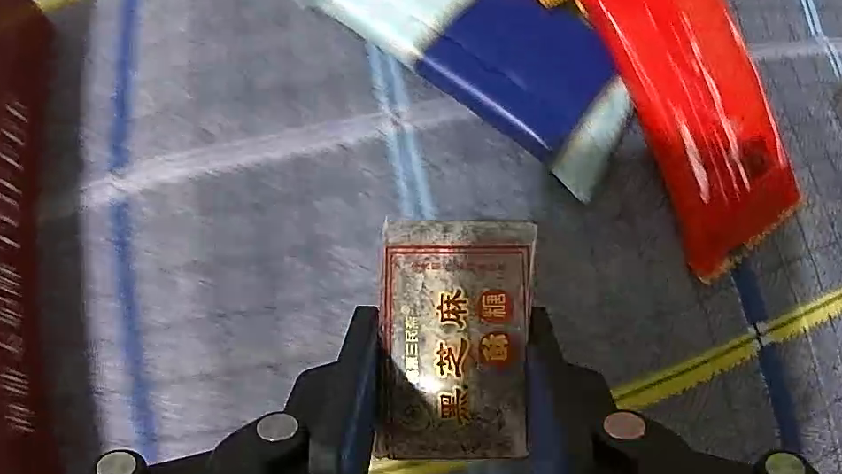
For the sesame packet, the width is three centimetres.
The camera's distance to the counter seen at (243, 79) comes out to nineteen centimetres.
